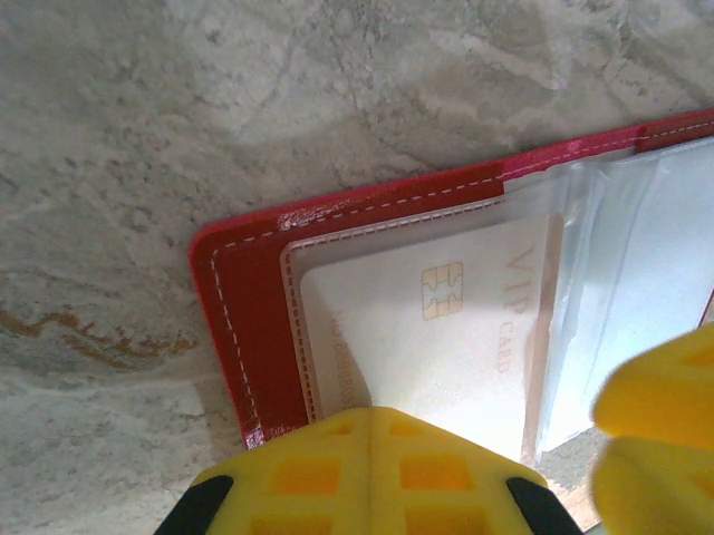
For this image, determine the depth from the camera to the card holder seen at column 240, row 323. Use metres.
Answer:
0.074 m
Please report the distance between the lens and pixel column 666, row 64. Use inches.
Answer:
3.9 in
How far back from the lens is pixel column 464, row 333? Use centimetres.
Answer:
9.7 cm
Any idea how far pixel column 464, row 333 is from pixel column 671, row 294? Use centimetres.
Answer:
8.1 cm
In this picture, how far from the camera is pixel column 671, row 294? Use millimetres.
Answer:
133 mm
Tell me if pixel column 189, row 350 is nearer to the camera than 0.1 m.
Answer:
Yes
